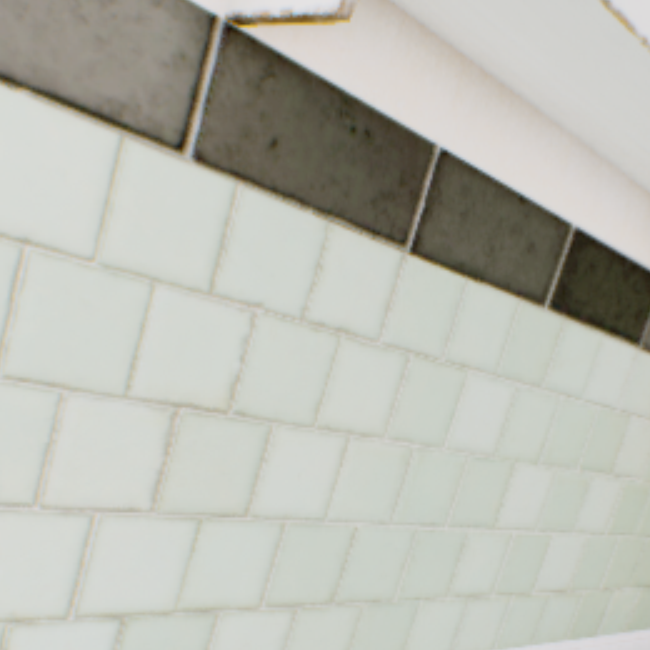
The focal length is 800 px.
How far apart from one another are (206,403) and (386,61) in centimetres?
56

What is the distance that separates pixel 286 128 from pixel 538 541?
3.67 ft

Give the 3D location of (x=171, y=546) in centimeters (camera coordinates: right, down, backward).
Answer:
(-22, 33, -119)

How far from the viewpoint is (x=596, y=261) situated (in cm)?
166

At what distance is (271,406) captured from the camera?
1.25 meters

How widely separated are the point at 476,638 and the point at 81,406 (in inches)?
43.2

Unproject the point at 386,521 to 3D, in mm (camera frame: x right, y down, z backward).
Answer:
(116, 370, -1456)

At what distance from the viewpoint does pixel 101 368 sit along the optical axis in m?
1.08

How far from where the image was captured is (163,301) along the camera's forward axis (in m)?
1.12

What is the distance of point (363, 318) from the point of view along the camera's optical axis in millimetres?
1325

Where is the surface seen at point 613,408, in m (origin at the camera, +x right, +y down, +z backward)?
(0.69, 0.20, -1.84)

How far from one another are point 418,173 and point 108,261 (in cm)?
52

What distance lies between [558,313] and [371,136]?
0.60m

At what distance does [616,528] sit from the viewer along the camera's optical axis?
1988 mm

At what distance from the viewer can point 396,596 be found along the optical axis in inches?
59.8

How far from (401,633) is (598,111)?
104cm

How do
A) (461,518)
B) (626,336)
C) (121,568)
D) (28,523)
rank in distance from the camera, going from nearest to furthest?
1. (28,523)
2. (121,568)
3. (461,518)
4. (626,336)

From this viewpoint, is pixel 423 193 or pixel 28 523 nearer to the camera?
pixel 28 523

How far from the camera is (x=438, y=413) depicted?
148 centimetres

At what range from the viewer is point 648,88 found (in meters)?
1.17

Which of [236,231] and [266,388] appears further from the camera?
[266,388]

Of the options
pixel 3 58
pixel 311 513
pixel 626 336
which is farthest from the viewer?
pixel 626 336

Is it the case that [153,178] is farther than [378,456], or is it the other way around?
[378,456]
